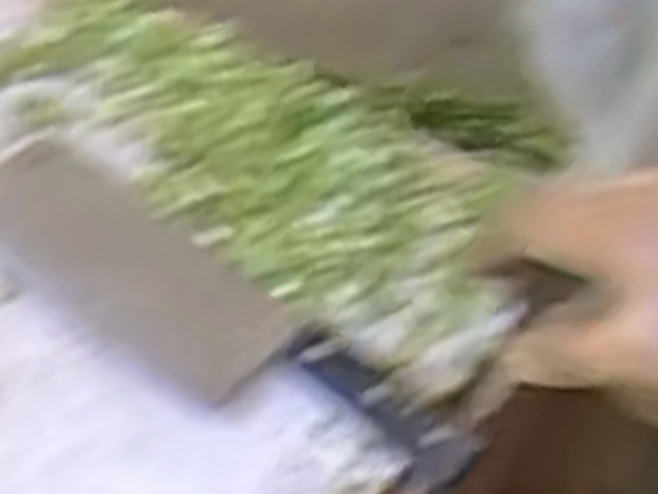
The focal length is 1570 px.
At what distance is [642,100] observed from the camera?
2.932 feet

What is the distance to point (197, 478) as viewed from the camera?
664 mm

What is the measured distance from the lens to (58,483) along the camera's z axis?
65.8 centimetres

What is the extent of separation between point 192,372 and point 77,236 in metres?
0.088

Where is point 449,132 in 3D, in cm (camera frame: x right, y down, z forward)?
(9.2, -8.8, 120.2)

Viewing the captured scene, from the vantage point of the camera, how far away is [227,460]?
66.9 centimetres

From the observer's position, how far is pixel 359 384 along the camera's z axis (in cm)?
67.3

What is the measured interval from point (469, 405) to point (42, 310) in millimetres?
196

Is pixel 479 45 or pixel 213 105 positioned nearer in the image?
pixel 213 105

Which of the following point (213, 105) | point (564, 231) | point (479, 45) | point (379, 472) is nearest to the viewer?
point (564, 231)

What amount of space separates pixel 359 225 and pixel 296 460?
0.419 ft

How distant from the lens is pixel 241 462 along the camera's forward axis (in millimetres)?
667

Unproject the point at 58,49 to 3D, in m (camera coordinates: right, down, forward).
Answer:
(-0.140, -0.102, 0.810)

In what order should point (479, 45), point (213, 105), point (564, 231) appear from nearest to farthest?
1. point (564, 231)
2. point (213, 105)
3. point (479, 45)

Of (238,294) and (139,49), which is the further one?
(139,49)

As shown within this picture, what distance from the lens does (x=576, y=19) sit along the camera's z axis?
85.2cm

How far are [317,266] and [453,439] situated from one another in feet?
0.394

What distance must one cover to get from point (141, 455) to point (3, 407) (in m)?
0.065

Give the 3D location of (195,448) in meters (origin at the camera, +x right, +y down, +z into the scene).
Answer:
(-0.057, 0.086, 0.673)

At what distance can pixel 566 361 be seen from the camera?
1.891 ft

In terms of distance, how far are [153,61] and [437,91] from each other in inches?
16.29

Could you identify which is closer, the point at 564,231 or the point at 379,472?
the point at 564,231

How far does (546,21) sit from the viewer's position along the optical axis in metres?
0.861
